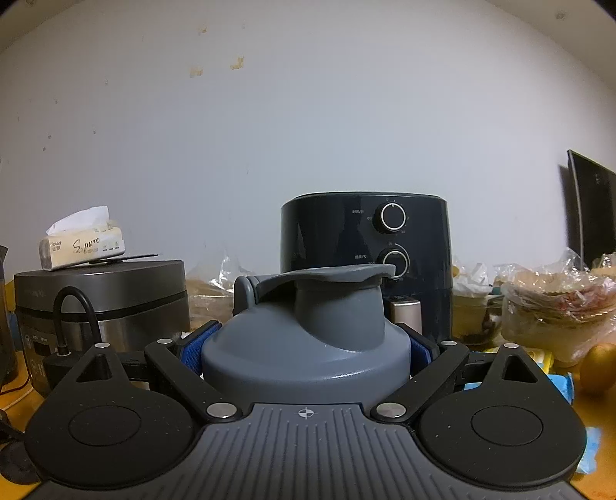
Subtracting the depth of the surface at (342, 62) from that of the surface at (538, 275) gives -41.4 cm.
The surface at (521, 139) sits 85.3 cm from the camera.
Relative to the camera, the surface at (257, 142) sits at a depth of 76.5 cm.
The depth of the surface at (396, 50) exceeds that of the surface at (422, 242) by 44.1 cm.
